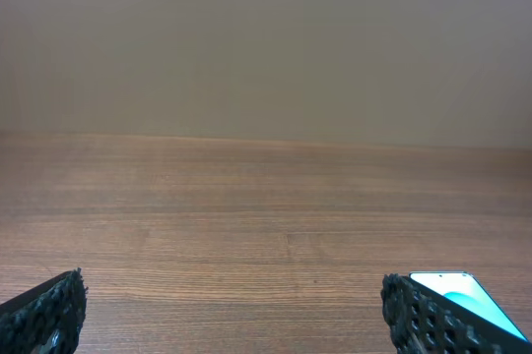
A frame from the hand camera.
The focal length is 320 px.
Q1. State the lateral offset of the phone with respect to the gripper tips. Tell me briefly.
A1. Around 0.216 m right.

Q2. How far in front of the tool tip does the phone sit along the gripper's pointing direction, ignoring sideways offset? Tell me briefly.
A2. 0.167 m in the pointing direction.

